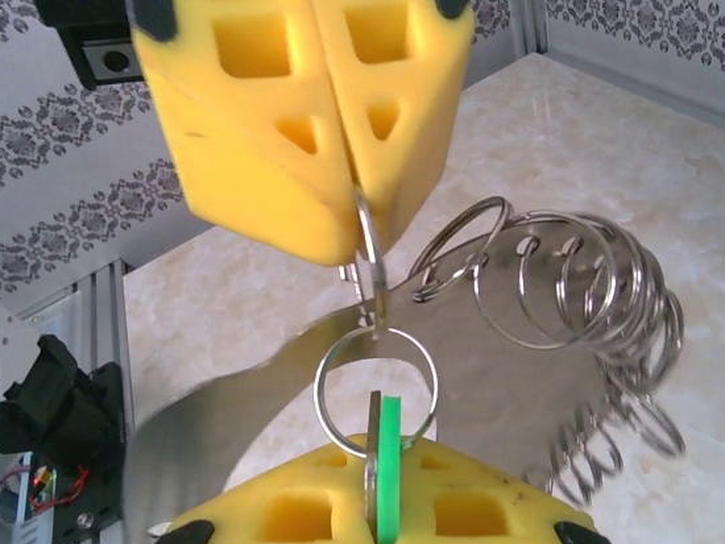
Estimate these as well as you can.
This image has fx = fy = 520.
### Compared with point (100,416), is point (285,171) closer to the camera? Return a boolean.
true

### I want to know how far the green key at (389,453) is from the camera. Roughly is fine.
7 cm

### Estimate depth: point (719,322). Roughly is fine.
41 cm

